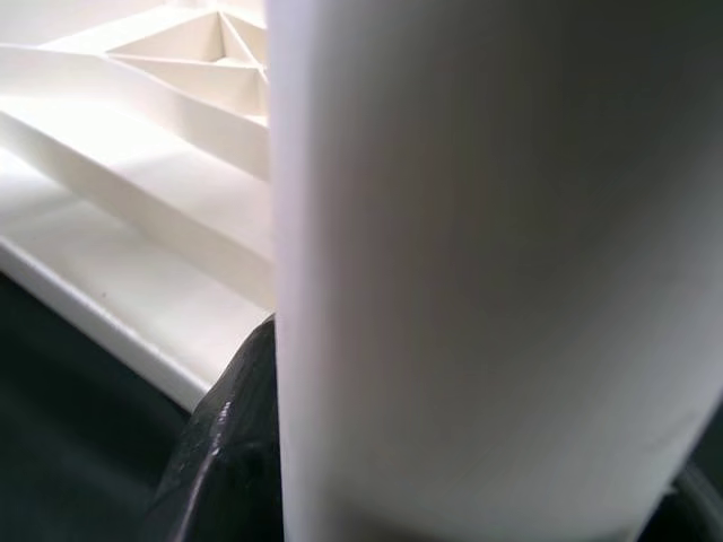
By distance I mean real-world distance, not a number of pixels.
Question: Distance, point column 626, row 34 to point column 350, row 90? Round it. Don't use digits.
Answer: three centimetres

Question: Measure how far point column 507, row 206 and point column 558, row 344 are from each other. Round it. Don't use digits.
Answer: two centimetres

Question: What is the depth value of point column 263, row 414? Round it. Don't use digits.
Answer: six centimetres

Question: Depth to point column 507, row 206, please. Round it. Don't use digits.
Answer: five centimetres

